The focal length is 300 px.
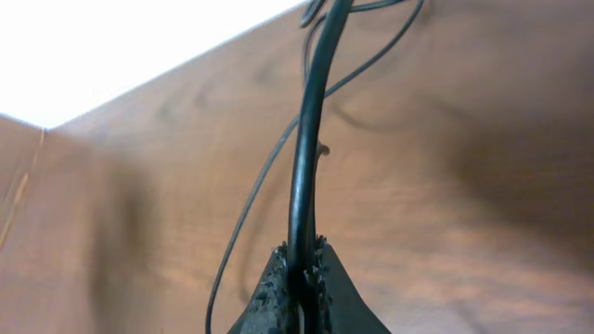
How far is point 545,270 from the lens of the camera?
18.0 cm

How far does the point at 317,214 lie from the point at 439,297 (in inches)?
4.49

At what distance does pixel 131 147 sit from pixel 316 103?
0.50 meters

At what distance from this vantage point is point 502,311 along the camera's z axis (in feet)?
0.60

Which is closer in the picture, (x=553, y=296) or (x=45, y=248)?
(x=553, y=296)

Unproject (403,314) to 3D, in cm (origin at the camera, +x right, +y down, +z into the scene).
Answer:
(7.7, 10.5, 21.2)

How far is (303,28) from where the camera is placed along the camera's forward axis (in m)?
0.37

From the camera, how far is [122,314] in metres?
0.37

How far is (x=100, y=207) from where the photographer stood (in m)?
0.49

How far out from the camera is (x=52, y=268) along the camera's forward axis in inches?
19.86

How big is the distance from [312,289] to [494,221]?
18.4 cm

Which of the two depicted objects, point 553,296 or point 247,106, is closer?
point 553,296

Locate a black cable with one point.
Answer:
(311, 159)

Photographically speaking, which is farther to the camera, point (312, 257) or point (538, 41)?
point (538, 41)

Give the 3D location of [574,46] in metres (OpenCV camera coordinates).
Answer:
(0.199, -0.084, 0.211)

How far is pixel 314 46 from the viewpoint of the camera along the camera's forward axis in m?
0.35

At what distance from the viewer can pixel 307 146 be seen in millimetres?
87

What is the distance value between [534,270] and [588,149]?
8.4 centimetres
